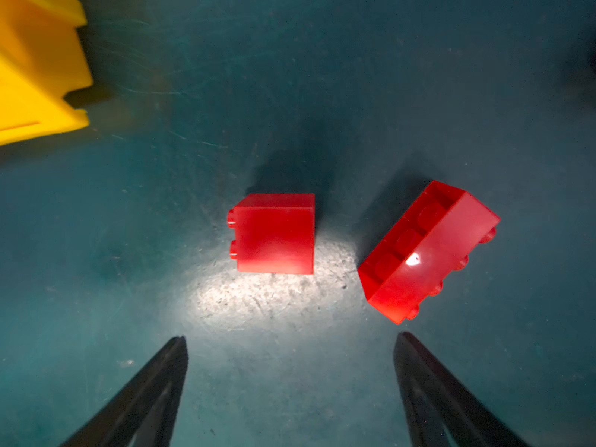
range to the surface at [216, 148]	0.140 metres.
the surface at [124, 36] camera range	0.126 metres.
estimated depth of the surface at [350, 384]	0.178 metres.
the surface at [479, 256] rearward offset from the surface at [398, 263]	0.028 metres.
lens-to-surface at [251, 140] distance	0.138 metres.
est. distance the surface at [124, 36] to the surface at [350, 384]	0.242 metres.
